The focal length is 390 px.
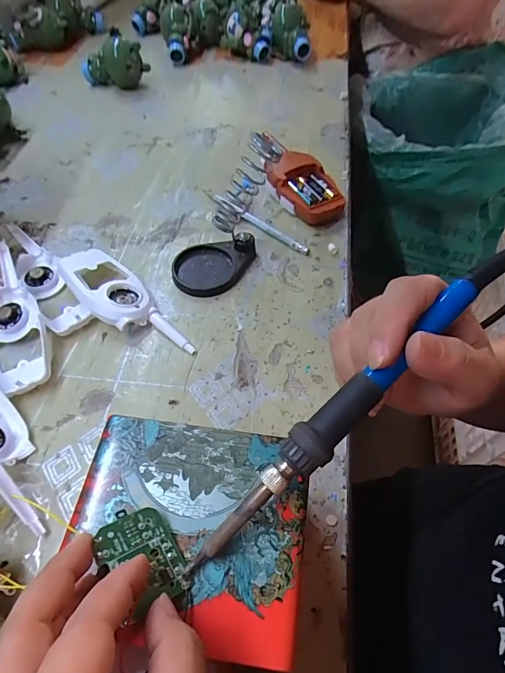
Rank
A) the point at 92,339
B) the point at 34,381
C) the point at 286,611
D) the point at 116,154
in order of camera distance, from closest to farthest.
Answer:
the point at 286,611 < the point at 34,381 < the point at 92,339 < the point at 116,154

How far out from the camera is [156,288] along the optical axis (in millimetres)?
417

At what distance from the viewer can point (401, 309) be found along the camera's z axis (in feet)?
0.568

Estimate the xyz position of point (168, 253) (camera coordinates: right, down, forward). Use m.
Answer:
(-0.092, -0.086, 0.447)

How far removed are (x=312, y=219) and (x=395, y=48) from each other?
657 millimetres

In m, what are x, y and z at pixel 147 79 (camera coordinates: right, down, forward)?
(-0.170, -0.406, 0.710)

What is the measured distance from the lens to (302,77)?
74.2 cm

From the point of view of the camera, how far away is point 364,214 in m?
0.762

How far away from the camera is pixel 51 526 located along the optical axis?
0.267 metres

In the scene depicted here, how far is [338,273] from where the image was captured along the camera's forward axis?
1.404ft

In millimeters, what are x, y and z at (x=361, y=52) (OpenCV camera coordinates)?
(235, -599, 949)

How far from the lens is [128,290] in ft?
1.295

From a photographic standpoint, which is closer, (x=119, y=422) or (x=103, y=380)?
(x=119, y=422)

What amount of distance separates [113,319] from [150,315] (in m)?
0.034

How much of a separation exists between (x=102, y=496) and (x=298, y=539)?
102 mm

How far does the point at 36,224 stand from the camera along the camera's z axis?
48.1 centimetres

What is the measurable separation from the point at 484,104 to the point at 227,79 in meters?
0.527

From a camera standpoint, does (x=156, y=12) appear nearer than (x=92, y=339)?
No

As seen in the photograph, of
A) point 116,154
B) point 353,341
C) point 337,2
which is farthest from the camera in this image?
point 337,2

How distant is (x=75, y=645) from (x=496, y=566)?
0.919ft

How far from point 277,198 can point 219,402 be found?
0.284 metres

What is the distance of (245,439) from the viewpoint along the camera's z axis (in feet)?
0.685
